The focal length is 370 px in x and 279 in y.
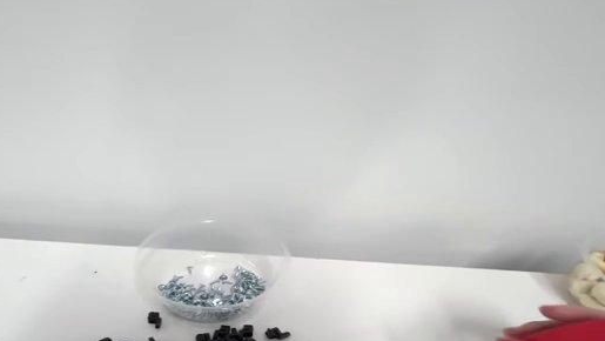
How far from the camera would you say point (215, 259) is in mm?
373

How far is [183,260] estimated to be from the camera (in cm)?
36.6

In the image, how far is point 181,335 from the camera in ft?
0.92

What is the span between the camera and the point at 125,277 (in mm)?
331

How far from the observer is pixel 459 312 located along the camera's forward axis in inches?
14.25

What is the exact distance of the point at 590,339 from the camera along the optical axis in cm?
22.5

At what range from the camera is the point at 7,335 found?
24.8 cm

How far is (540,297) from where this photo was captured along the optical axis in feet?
1.33

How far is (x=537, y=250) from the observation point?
54.7cm
